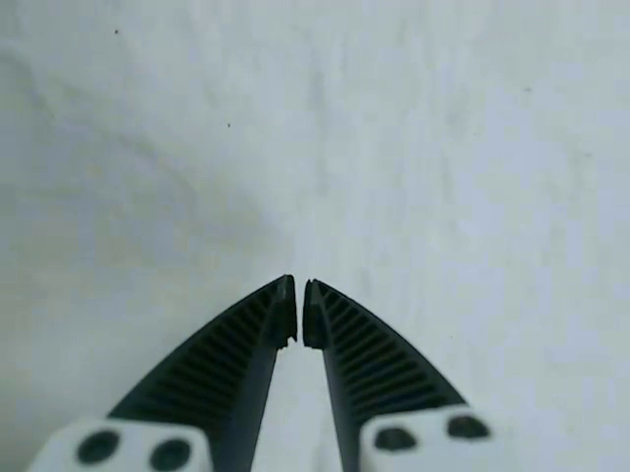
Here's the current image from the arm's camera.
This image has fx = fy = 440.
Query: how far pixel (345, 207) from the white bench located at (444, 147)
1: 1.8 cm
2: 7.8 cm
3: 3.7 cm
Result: 3
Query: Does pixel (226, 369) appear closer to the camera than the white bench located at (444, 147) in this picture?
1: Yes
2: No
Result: 1
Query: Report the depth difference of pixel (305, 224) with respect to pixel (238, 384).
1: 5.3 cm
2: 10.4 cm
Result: 1
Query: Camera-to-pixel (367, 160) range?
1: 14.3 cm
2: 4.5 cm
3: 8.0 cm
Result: 1
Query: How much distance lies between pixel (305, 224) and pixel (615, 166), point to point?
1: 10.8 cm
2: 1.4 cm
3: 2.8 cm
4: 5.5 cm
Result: 1
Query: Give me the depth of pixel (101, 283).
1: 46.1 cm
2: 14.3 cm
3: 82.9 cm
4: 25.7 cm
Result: 2
